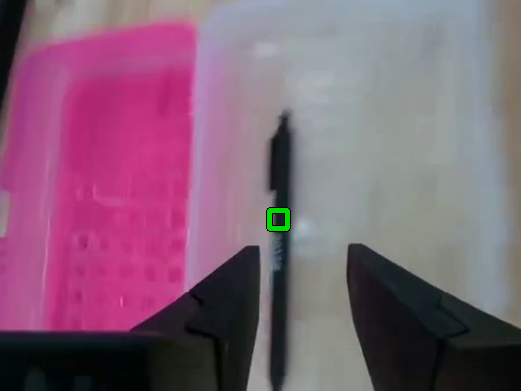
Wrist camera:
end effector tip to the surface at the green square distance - 9 centimeters
